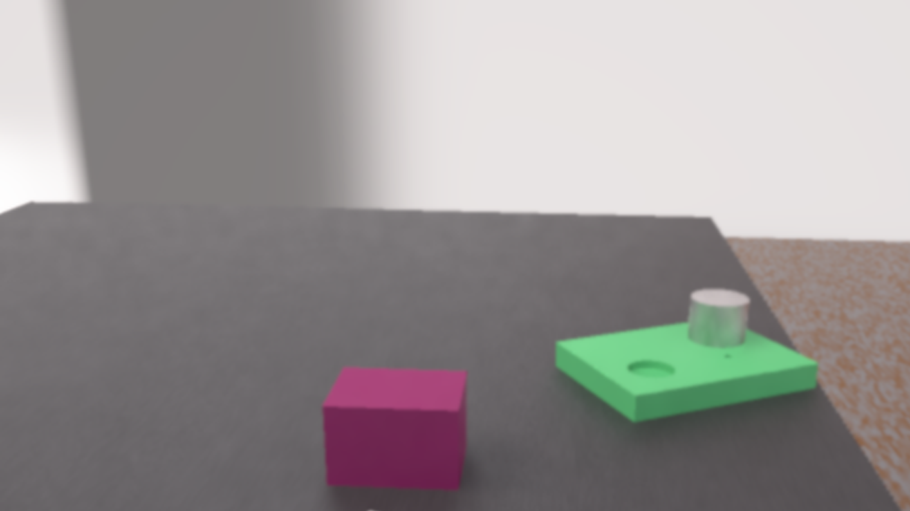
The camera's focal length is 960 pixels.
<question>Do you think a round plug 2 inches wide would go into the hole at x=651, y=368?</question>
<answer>No.</answer>
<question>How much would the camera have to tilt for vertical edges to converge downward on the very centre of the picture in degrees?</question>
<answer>75°.</answer>
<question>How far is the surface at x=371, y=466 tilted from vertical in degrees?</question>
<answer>0°.</answer>
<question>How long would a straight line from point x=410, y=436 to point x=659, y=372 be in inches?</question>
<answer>7 inches.</answer>
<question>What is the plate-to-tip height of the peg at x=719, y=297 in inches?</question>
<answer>1 inch.</answer>
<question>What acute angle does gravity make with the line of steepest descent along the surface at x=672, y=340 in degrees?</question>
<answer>90°.</answer>
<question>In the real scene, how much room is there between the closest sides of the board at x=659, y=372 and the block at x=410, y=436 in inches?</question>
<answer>3 inches.</answer>
